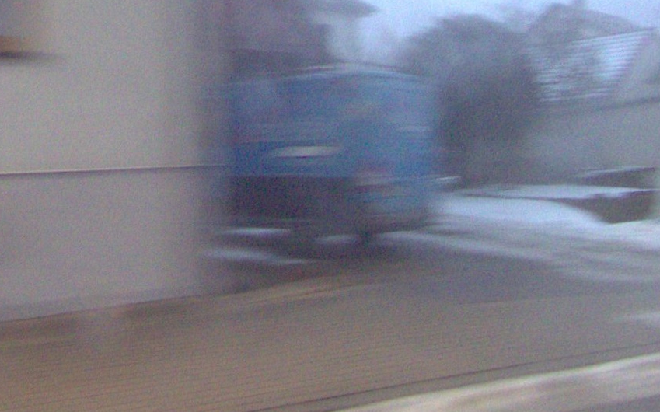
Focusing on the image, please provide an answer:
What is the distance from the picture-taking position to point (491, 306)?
7.45 metres

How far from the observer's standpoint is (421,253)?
10.7m

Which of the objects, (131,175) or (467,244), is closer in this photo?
(131,175)

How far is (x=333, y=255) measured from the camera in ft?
34.5

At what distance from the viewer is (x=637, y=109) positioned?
18390 mm

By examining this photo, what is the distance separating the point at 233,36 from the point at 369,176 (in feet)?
25.0

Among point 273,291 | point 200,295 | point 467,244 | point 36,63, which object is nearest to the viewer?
point 36,63

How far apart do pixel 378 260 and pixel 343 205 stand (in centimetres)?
111

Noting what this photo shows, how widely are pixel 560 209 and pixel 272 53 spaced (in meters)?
7.04

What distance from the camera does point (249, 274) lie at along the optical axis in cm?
878

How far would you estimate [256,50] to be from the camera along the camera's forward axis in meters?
17.5

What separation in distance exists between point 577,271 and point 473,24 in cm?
1000

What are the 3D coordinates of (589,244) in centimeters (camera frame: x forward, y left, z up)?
(1243, -377, -52)

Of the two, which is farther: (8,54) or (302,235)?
(302,235)

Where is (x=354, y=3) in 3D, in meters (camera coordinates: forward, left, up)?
(30.71, -0.96, 7.74)

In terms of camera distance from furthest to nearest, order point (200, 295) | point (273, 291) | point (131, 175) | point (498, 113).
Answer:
point (498, 113) → point (273, 291) → point (200, 295) → point (131, 175)

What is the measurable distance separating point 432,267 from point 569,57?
29.3 feet

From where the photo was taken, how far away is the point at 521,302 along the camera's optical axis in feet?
25.6

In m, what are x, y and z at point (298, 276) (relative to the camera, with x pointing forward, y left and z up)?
(8.30, 0.35, -0.71)

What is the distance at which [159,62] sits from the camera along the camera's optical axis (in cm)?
675

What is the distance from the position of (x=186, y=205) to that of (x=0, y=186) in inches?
70.2

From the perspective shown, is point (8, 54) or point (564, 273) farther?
point (564, 273)

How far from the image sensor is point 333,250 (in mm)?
10946
